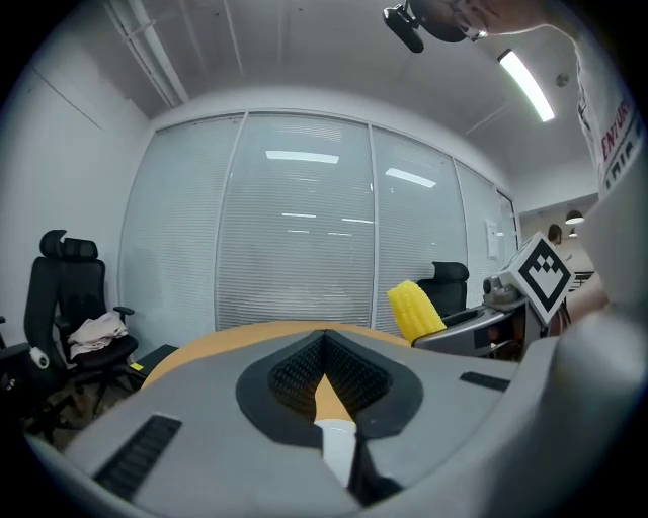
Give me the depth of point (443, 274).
0.933 m.

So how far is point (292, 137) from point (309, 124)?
0.201 m.

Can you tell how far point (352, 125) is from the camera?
1.076 m.

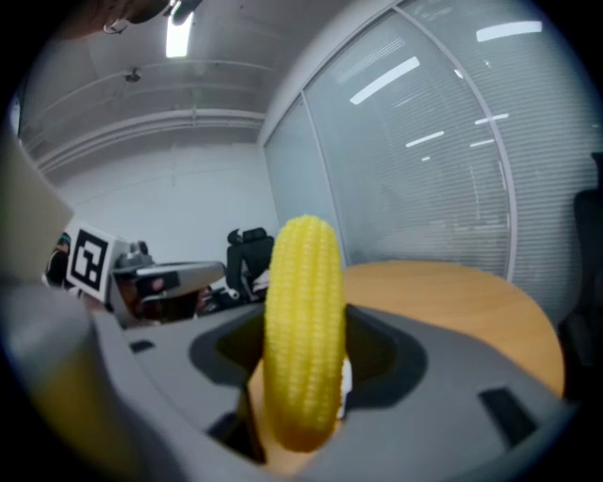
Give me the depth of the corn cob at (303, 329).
0.086 m.

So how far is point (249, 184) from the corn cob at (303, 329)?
2.210 m.

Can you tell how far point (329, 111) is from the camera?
0.880 m.

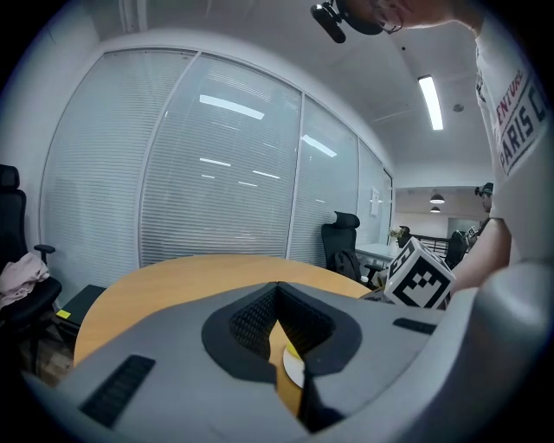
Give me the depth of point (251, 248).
0.923 m.

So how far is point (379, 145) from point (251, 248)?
3.155 m.

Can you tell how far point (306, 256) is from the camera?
1.186 m.

